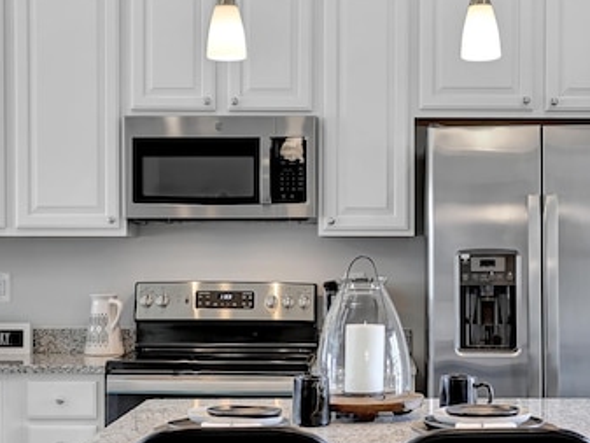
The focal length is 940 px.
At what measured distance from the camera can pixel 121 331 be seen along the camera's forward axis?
3.92m

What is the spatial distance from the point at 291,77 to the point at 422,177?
0.63 meters

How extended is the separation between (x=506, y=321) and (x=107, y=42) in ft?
5.95

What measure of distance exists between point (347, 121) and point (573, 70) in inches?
34.4

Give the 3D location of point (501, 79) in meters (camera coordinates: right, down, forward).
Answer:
(0.78, -0.54, 3.55)

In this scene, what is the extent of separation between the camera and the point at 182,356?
358cm

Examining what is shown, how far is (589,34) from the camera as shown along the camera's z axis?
3.52 m

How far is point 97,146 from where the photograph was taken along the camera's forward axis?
364 cm

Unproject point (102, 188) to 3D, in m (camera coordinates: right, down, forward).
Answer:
(-0.73, -0.12, 3.65)

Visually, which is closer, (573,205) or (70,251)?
(573,205)

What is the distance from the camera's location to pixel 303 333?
3.80 metres

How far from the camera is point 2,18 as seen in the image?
3.68 meters

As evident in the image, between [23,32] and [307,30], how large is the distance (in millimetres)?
1070

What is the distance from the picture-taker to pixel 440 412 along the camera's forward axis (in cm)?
211

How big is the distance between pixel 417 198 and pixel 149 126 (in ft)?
3.47

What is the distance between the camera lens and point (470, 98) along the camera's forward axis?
11.6 feet

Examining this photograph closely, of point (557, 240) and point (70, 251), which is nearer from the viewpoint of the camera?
point (557, 240)

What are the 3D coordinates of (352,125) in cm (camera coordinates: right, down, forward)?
(22, -36, 358)

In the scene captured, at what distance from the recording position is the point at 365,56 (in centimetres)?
359

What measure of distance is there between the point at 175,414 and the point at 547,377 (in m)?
1.42
